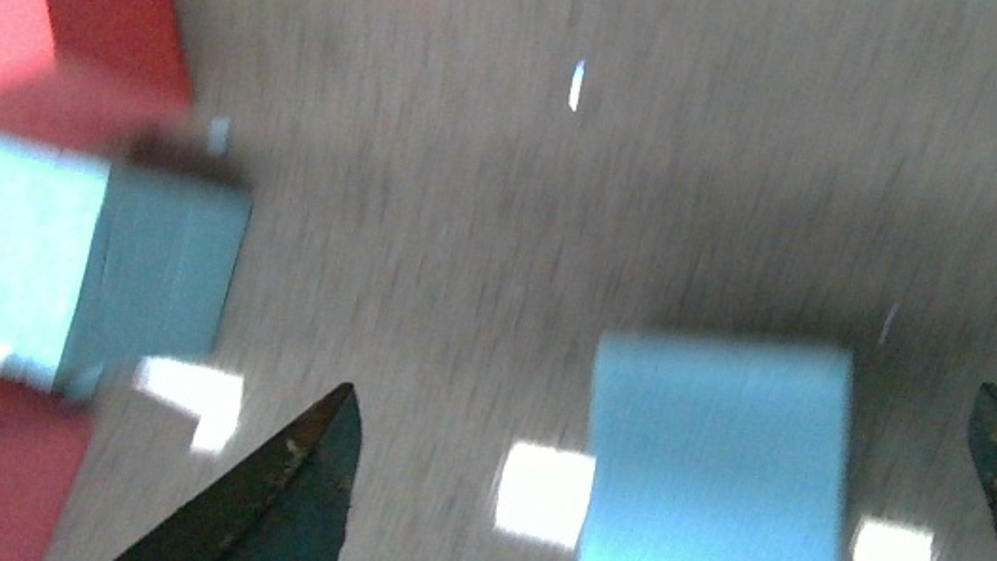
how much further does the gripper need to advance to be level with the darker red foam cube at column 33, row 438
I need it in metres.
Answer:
0.10m from the fingertips.
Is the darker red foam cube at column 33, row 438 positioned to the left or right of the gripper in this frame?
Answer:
Left for the darker red foam cube at column 33, row 438.
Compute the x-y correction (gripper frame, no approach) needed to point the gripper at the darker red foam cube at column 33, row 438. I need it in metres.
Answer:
Shift 0.19m left and 0.11m down.
